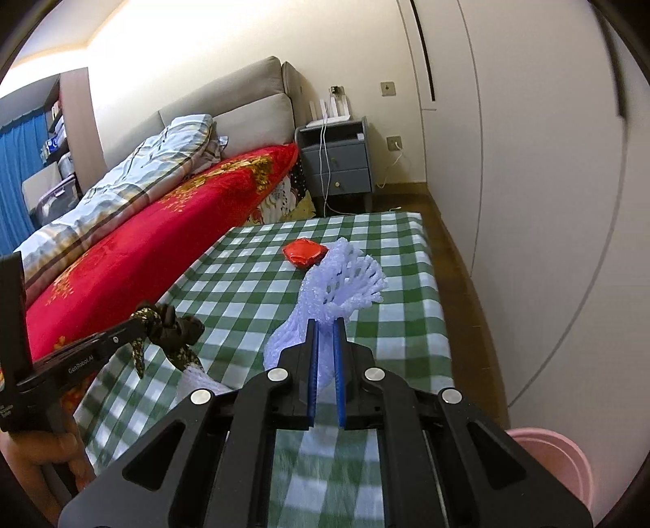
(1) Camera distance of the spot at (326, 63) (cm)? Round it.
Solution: roughly 109 cm
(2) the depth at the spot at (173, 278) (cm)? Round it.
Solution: roughly 45 cm
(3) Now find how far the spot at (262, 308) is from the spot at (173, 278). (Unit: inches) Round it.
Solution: roughly 9 in
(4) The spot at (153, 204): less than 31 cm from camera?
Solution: no
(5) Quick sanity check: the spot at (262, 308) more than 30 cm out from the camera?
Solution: yes
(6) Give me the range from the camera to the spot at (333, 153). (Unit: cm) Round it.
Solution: roughly 110 cm
